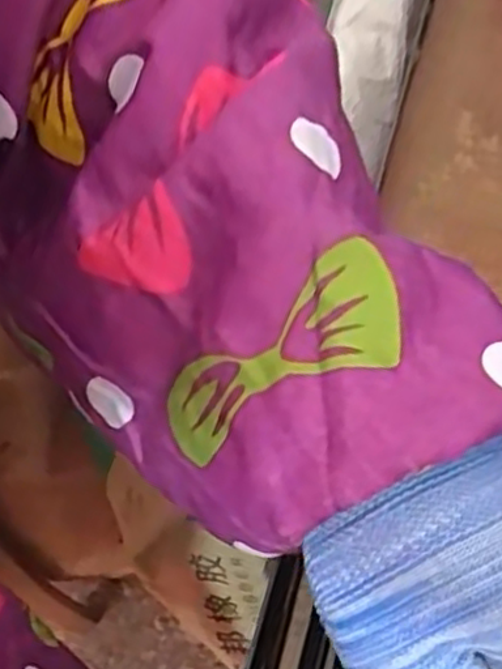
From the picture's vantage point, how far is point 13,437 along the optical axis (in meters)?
0.615

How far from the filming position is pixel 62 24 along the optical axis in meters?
0.248

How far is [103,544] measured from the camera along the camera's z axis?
770mm

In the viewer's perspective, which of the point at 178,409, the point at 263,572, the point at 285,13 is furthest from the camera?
the point at 263,572

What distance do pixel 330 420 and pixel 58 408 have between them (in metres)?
0.435

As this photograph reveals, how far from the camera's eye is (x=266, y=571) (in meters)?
0.646

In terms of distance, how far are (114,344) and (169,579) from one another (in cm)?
49.3

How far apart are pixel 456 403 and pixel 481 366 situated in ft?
0.041

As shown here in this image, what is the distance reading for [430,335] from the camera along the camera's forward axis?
18.6 cm

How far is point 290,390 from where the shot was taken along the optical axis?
0.182 meters

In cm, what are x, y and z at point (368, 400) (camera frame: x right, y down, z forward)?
(2.5, 1.5, 17.4)

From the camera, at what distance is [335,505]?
0.562ft

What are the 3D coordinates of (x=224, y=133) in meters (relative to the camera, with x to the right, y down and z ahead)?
(-0.006, -0.045, 0.210)

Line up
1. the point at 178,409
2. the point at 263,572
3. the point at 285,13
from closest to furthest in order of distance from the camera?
the point at 178,409, the point at 285,13, the point at 263,572

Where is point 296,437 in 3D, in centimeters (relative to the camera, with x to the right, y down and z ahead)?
(1.0, 2.3, 17.8)

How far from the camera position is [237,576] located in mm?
651

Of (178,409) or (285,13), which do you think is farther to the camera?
(285,13)

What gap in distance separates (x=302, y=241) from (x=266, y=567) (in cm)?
50.3

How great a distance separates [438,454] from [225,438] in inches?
2.07

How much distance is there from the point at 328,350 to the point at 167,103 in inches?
3.15

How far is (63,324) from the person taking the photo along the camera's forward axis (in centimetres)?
24.0
